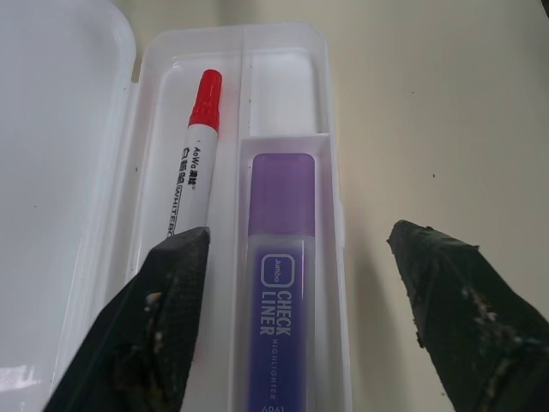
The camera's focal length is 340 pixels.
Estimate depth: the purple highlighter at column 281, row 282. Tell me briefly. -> About 4.7 inches.
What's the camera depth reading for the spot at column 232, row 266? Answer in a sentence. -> It's 5.5 inches away.
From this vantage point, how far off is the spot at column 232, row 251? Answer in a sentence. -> I'd estimate 5.6 inches.
